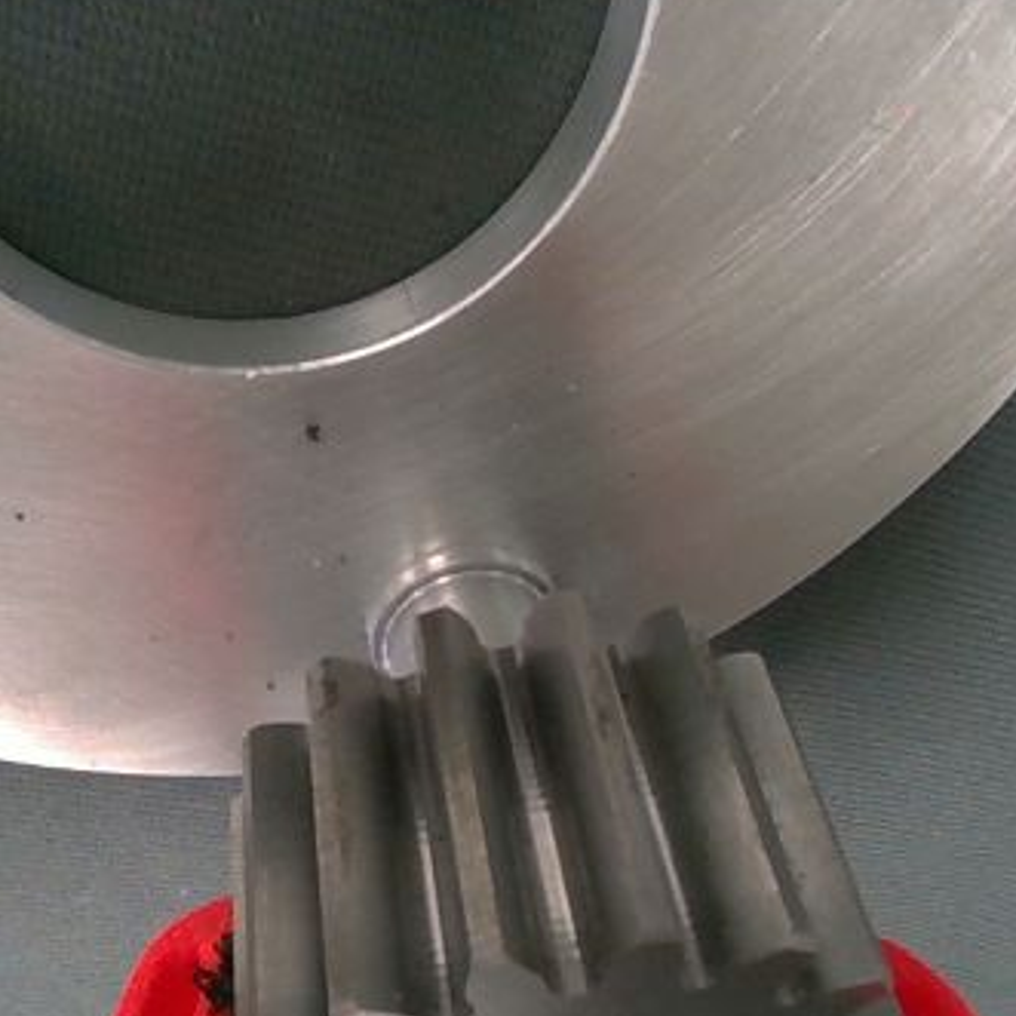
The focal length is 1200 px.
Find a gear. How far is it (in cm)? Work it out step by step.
Pixel: (557, 934)
Edge pixels: (240, 927), (839, 850)
Span in the image = √((839 − 240)² + (927 − 850)²) = 604 px
True span ≈ 3.6 cm
Depth = focal length × true span / span in the image = 1200 × 3.6 / 604 = 7.2 cm
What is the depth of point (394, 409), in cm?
8.8
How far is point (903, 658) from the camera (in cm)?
12.7
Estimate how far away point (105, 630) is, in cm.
9.8
